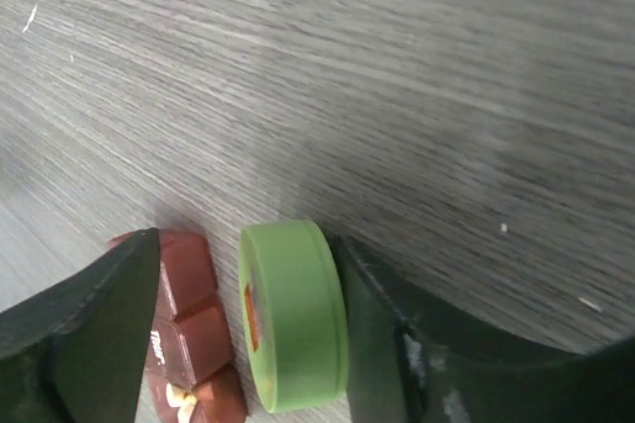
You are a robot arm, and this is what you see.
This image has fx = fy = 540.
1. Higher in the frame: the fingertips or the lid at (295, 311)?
The fingertips are higher in the frame.
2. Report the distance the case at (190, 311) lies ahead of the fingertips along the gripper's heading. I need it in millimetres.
7 mm along the approach axis.
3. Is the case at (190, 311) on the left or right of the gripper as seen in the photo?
The answer is left.
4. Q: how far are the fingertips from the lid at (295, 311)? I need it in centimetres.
My estimate: 3.1 cm.
